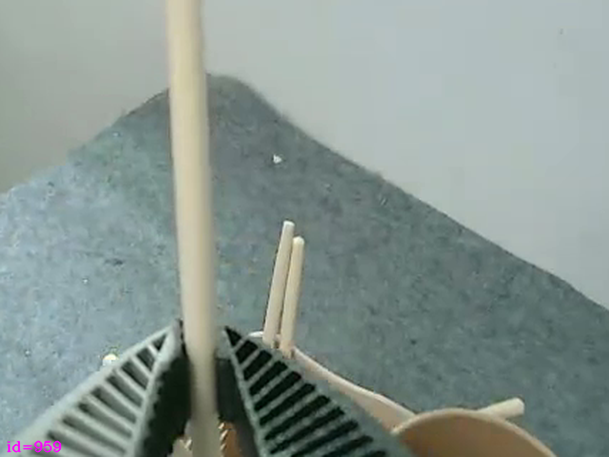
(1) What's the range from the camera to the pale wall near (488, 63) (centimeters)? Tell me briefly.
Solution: Estimated at 46.4 centimeters.
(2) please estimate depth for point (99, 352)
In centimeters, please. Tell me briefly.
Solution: Approximately 43.5 centimeters.
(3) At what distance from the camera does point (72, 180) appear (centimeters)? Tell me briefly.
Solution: I'd say 51.8 centimeters.
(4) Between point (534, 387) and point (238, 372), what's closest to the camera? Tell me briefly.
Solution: It looks like point (238, 372) is nearer.
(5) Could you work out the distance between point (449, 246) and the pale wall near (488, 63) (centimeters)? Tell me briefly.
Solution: 14.6 centimeters
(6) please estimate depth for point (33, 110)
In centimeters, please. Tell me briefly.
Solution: About 89.2 centimeters.
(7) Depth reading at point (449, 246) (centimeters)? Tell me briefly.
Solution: Depth: 53.0 centimeters.
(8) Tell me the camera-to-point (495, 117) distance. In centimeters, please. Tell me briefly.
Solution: Maybe 48.4 centimeters.
